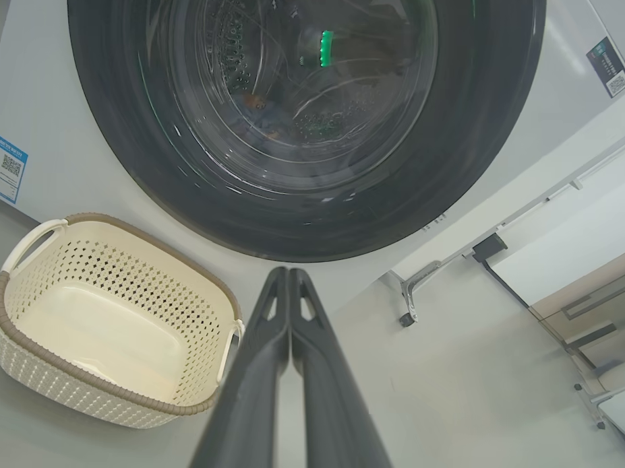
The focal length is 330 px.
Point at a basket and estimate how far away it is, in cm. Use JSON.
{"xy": [116, 317], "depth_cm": 49.0}
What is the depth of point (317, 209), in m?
0.405
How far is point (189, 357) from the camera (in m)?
0.502
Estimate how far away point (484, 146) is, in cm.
33.7
